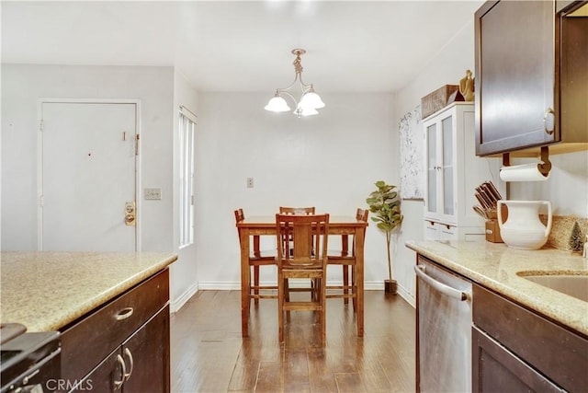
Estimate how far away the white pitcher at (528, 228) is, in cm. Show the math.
Edges: (497, 222), (552, 222)
Physical span ≈ 24.8 cm
Span in the image = 552 − 497 = 55 px
Focal length ≈ 350 px
Depth = focal length × physical span / span in the image = 350 × 24.8 / 55 = 157.8 cm
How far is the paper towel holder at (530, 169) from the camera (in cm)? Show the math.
Edges: (499, 171), (551, 162)
Physical span ≈ 22.1 cm
Span in the image = √((551 − 499)² + (171 − 162)²) = 53 px
Depth = focal length × physical span / span in the image = 350 × 22.1 / 53 = 145.9 cm
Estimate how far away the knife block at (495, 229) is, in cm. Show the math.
Edges: (494, 219), (494, 243)
Physical span ≈ 12.5 cm
Span in the image = 243 − 219 = 24 px
Depth = focal length × physical span / span in the image = 350 × 12.5 / 24 = 182.3 cm
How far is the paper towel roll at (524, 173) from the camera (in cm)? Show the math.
Edges: (499, 174), (548, 173)
Physical span ≈ 22.2 cm
Span in the image = √((548 − 499)² + (174 − 173)²) = 49 px
Depth = focal length × physical span / span in the image = 350 × 22.2 / 49 = 158.6 cm
